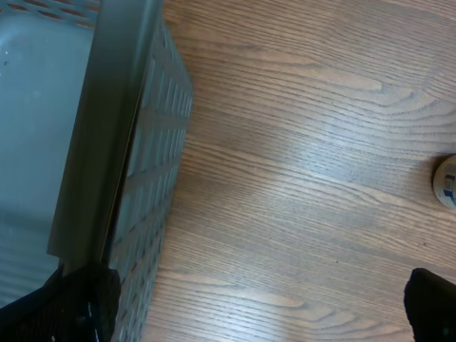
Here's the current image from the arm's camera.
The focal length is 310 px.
Tell me the sideways distance I'd have to cover to line up with the grey basket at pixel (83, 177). In inches, please.
=> Left: 2.2 inches.
The grey basket: how far in front of the fingers, along the direction the hand points (inches)?
=> Approx. 0.7 inches.
How much should the hand move up or down, in its own frame, to line up with the grey basket (inches)?
=> Up: 1.0 inches.
